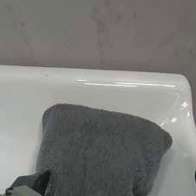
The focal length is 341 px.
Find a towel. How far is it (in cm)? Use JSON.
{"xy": [100, 153], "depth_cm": 22.6}
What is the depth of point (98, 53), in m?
0.31
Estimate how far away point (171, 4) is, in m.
0.29
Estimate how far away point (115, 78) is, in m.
0.30
